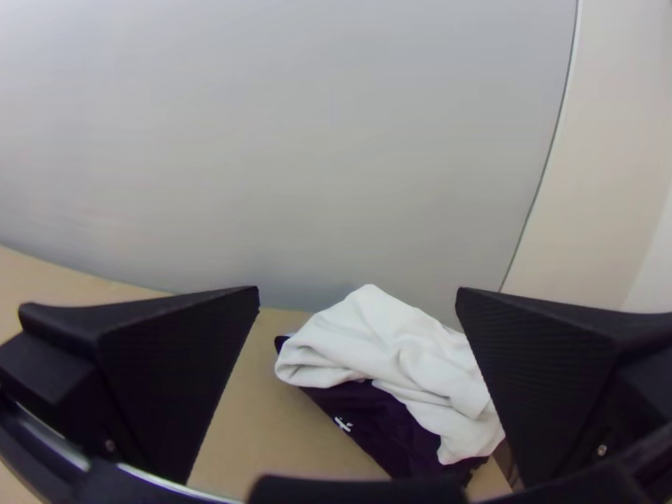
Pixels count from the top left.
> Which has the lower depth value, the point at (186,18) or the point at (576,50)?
point at (186,18)
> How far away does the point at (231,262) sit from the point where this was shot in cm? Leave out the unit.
58.1
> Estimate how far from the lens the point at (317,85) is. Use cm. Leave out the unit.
46.5
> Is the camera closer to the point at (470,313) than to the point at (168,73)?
Yes
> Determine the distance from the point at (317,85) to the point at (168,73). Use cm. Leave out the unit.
25.3
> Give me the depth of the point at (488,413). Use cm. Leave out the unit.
27.2
